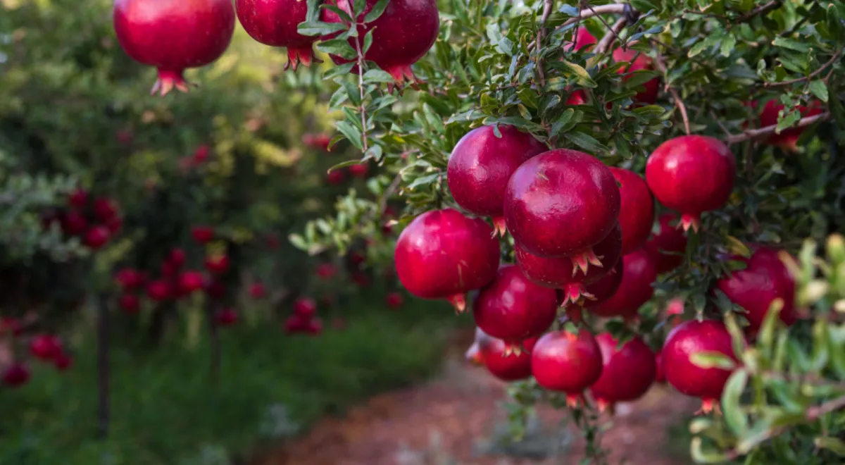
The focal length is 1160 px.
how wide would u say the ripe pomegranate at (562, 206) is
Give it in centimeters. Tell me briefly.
I'd estimate 8.5 cm.

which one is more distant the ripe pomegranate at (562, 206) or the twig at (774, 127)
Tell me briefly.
The farther one is the twig.

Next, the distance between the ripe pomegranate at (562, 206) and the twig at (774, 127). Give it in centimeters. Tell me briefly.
Roughly 28.7 cm.

